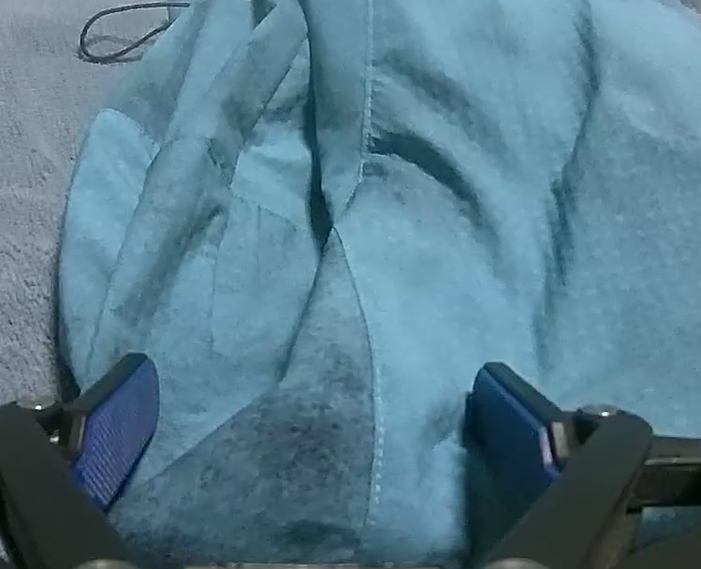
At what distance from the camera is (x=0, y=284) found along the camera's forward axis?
0.202 metres

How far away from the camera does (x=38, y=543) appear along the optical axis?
0.065 metres

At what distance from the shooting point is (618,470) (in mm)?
86

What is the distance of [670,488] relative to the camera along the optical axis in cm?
9.3

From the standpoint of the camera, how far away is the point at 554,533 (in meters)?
0.071

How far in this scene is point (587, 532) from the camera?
2.80 inches

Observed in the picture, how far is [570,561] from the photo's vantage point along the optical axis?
0.216 ft

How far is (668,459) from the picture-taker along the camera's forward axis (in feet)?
0.307
